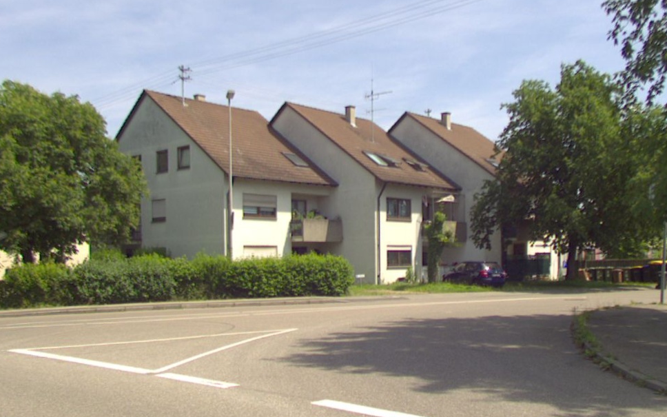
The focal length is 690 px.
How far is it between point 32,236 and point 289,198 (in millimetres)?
14310

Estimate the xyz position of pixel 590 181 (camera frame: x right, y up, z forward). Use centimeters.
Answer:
(1245, 123, 3368)

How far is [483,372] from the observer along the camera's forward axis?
925 cm

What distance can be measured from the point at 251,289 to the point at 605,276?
27.2m

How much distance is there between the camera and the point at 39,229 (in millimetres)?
26404

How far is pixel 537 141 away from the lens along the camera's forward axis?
126 feet

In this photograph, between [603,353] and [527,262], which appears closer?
[603,353]

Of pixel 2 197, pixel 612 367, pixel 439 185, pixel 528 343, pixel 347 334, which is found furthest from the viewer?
pixel 439 185

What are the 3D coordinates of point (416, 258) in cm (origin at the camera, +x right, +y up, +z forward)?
(504, -295, 4180)

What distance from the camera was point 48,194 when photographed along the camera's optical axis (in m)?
26.6

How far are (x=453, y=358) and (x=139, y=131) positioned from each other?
34124 mm

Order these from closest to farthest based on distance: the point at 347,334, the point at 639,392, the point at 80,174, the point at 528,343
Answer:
the point at 639,392 < the point at 528,343 < the point at 347,334 < the point at 80,174

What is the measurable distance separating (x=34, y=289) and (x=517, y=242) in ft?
90.9

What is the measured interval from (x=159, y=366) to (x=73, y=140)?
21.0 meters

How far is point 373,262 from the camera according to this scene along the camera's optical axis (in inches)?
1531

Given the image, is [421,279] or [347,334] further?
[421,279]

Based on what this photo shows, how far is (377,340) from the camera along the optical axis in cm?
1275

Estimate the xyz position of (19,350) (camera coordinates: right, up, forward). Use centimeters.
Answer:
(-595, -262, 1278)

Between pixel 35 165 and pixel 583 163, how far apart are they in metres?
26.1

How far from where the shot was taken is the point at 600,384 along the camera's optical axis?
27.0ft

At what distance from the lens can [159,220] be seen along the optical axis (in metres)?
39.5

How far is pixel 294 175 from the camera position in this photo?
39569mm
